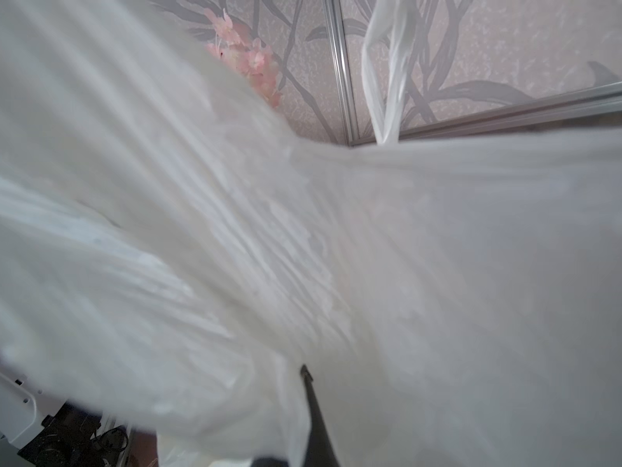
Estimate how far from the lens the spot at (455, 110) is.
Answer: Approximately 52.4 cm.
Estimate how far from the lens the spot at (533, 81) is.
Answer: Approximately 40.8 cm.
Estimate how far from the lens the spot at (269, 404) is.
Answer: Approximately 12.5 cm.
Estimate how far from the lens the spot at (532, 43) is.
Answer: Approximately 39.8 cm.
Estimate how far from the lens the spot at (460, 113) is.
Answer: Approximately 51.6 cm.
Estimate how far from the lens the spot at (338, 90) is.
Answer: Approximately 78.2 cm.
